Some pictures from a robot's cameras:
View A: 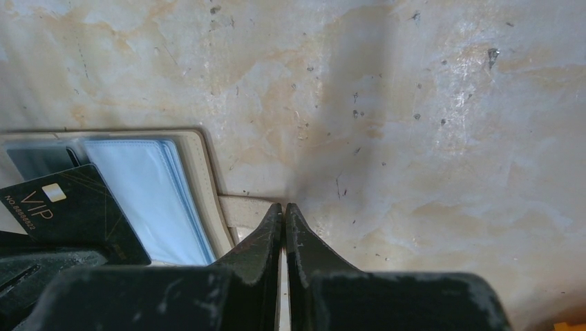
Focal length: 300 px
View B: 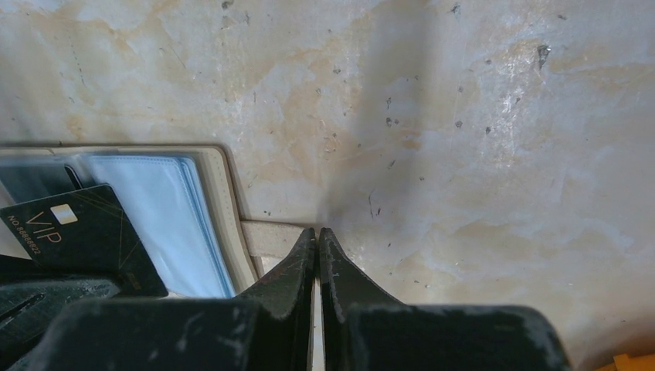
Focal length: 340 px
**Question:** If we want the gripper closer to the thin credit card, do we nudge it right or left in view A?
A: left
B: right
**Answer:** A

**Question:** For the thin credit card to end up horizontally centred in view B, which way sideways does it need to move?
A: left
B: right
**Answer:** B

